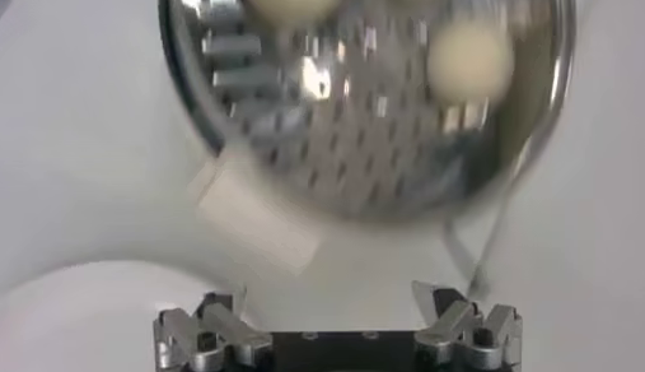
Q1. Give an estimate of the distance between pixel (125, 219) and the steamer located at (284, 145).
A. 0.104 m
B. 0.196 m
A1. B

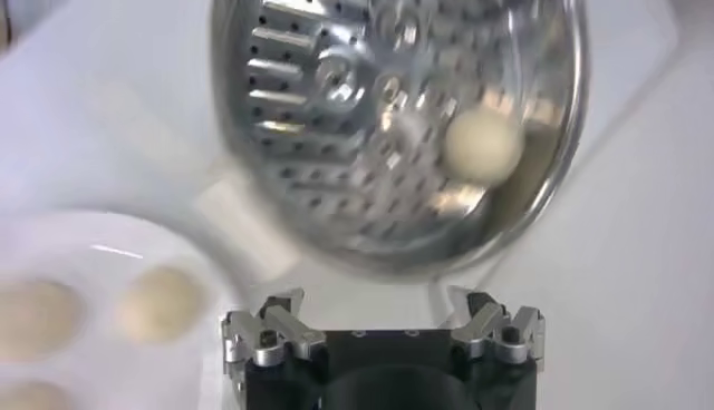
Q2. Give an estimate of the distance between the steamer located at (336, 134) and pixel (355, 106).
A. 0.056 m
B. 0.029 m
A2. B

